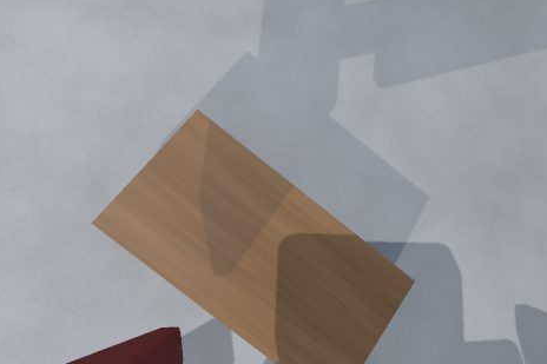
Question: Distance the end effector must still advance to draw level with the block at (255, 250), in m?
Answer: 0.026 metres

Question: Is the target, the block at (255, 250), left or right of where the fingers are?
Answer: Left

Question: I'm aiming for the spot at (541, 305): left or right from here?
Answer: Right

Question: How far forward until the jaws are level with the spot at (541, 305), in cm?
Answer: 6.4 centimetres

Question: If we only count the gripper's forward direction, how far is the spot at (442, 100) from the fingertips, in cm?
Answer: 8.3 centimetres

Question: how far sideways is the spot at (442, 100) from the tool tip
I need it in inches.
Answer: 1.3 inches to the right

